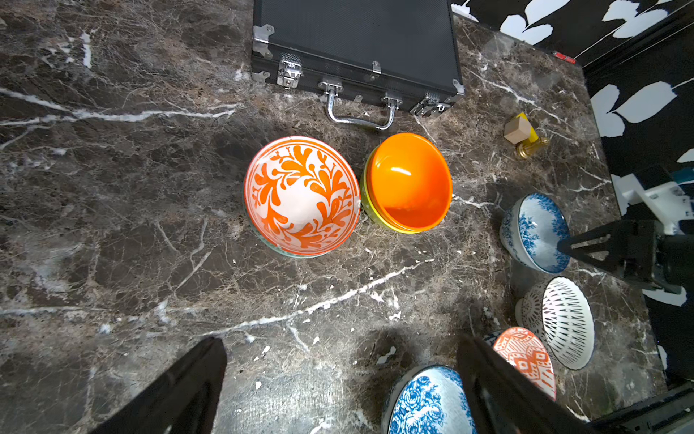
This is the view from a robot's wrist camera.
**Hey, is the hand aimed at the yellow bowl at pixel x=368, y=203 to within about 3 cm? Return JSON.**
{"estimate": false}

**Along the approach vector, what's the offset from the TCP to the yellow bowl at pixel x=368, y=203 (cm)? Return JSON.**
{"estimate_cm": 19.2}

